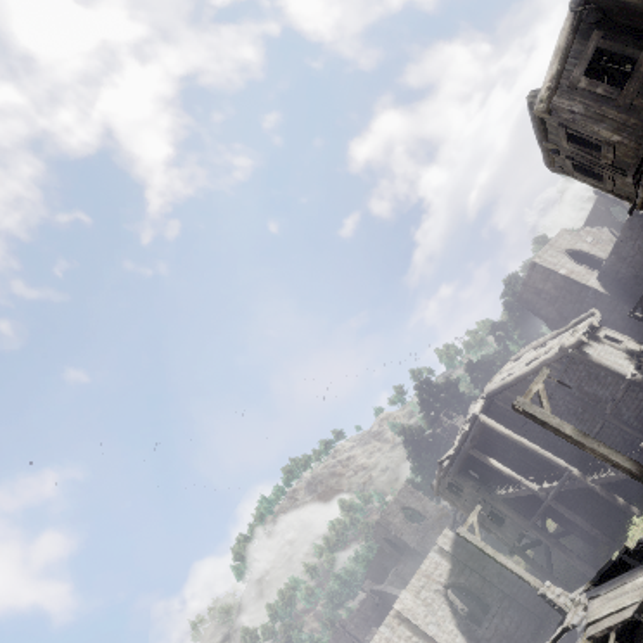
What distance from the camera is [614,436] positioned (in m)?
28.4

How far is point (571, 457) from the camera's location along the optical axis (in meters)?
30.3

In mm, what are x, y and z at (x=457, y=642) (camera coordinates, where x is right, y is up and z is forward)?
(8214, -19364, 32075)

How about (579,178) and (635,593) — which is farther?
(579,178)

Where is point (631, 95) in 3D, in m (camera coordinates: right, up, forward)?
(6.97, 4.99, 12.93)

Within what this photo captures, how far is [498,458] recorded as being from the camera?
33.1 meters

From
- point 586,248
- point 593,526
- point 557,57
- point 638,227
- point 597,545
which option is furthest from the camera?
point 586,248

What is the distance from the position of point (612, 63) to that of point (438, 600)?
30.8 meters

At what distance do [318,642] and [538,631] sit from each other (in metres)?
39.8

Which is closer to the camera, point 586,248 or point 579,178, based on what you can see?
point 579,178

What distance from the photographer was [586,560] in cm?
3134

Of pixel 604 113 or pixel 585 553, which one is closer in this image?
pixel 604 113

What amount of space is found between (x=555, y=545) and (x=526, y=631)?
7.08m

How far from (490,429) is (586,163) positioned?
20.4m

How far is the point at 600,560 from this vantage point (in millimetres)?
28981

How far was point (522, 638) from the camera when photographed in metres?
32.3

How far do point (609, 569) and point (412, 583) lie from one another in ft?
75.9

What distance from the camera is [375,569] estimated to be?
7300 centimetres

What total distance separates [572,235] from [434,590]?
28896 mm

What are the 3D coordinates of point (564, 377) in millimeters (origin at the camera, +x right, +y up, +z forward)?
(12863, -3085, 29283)

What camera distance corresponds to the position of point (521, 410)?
13.8 meters

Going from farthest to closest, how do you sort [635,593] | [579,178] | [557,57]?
[579,178]
[557,57]
[635,593]

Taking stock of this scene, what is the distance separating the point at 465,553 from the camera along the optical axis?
3525 cm
